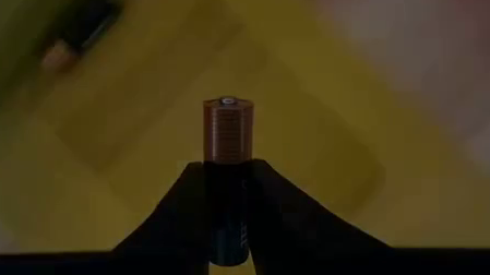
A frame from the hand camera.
What does the battery measure across?
Answer: Something like 0.6 inches.
